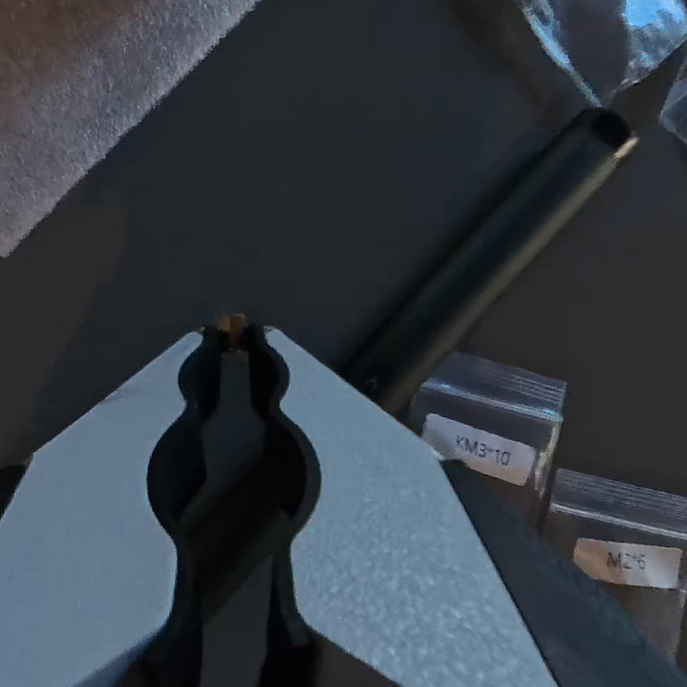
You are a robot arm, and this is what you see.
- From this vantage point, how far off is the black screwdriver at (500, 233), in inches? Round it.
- 7 in
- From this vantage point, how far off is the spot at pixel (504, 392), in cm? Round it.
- 17 cm
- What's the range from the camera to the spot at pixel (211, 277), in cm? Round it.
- 16 cm
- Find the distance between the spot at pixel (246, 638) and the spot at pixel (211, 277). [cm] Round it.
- 8 cm
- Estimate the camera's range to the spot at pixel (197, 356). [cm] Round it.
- 12 cm
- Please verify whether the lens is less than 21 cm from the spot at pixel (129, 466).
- Yes
